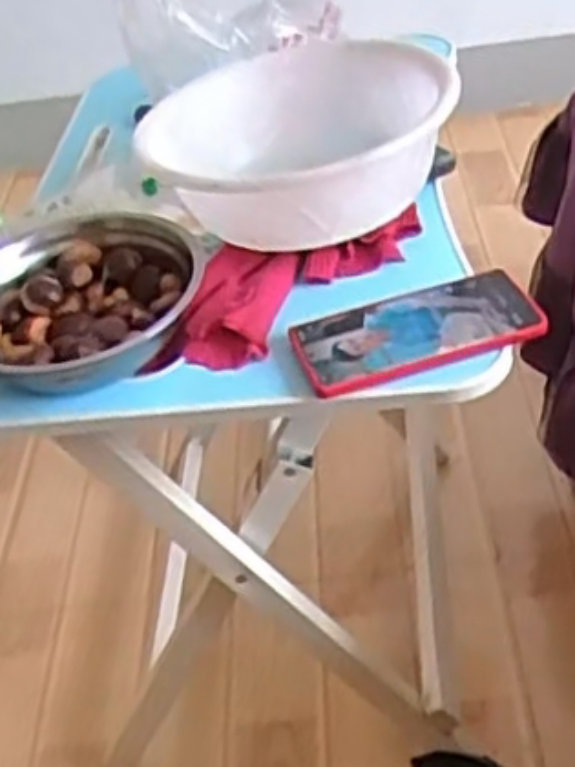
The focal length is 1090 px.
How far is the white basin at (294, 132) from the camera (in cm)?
85.3
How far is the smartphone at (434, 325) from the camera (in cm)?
76.7
